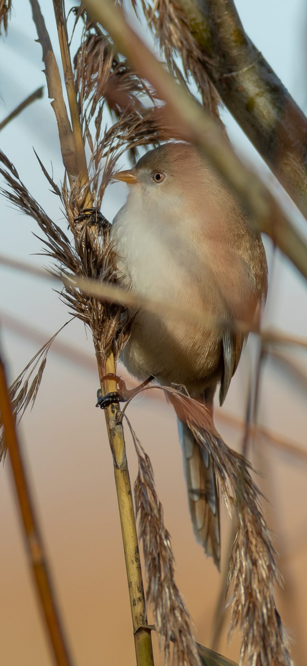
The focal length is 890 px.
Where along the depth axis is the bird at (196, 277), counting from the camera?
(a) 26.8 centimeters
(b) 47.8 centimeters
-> a
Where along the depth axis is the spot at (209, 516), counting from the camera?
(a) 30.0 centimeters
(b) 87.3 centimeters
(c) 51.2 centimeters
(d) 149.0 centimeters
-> a
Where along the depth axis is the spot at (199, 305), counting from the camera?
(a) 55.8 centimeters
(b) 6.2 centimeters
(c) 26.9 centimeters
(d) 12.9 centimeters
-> c
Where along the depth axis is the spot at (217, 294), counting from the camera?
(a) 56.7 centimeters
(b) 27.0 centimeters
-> b
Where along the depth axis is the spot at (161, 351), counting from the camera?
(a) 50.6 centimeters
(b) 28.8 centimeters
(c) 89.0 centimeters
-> b
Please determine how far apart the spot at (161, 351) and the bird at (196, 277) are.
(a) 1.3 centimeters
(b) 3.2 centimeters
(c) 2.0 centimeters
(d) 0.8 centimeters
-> b
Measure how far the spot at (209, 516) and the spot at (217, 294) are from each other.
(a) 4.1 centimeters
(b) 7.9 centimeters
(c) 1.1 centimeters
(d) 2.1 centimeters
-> b
